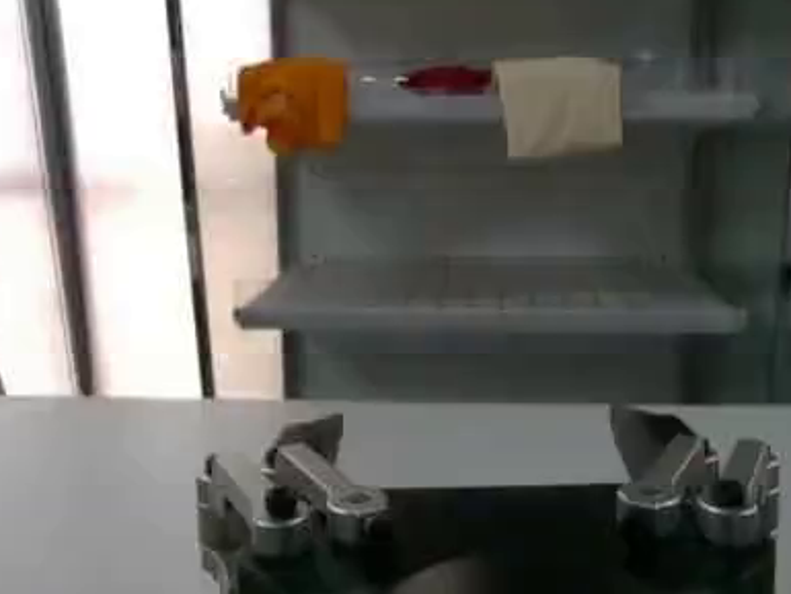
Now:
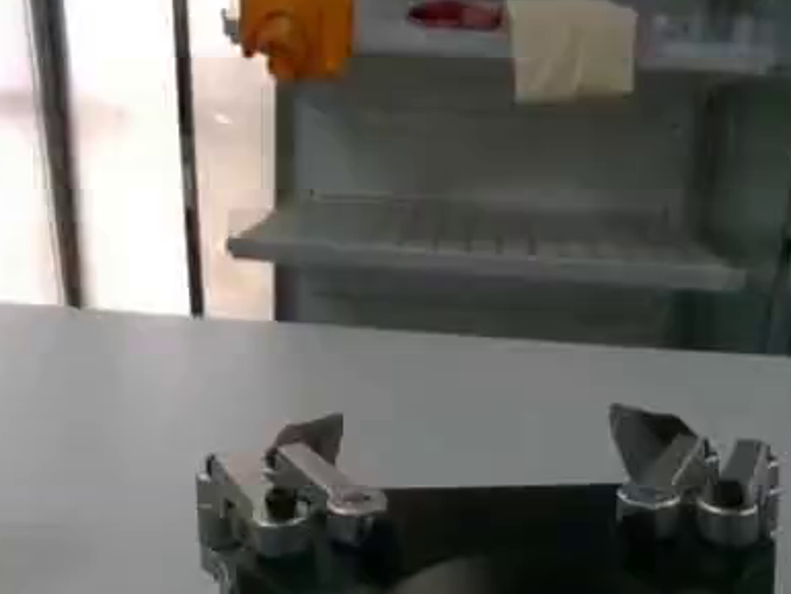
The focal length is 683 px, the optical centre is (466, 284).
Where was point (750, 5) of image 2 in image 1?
[730, 53]
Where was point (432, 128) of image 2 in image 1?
[429, 188]
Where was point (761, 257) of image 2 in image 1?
[761, 298]
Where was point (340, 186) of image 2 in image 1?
[342, 249]
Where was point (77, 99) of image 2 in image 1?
[83, 177]
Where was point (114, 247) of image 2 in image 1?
[122, 321]
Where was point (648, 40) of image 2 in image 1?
[633, 93]
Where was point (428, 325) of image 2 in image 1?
[436, 382]
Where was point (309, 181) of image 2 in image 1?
[311, 247]
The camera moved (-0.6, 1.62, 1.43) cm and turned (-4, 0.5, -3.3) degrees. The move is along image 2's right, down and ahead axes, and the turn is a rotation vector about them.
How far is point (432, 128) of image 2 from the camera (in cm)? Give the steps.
Same point in image 1: (429, 188)
Lens distortion: small
With the camera's turn undone = (429, 188) rotated by (4, -0.5, 3.3) degrees = (430, 137)
Disparity in y = 137 - 128 = 9 px, too small to triangulate
Depth ~ 148.7 cm
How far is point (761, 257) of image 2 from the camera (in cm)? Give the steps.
Same point in image 1: (761, 298)
Lens distortion: small
With the camera's turn undone = (761, 298) rotated by (4, -0.5, 3.3) degrees = (754, 267)
Disparity in y = 267 - 257 = 10 px
Pixels from centre = 267 - 284 = -17 px
Depth = (focal length * move down - pixels from centre * move ahead) / disparity = (683 * 1.62 - (-17) * 1.43) / 10 = (1106.46 - (-24.31)) / 10 = 1130.77 / 10 = 113.1 cm
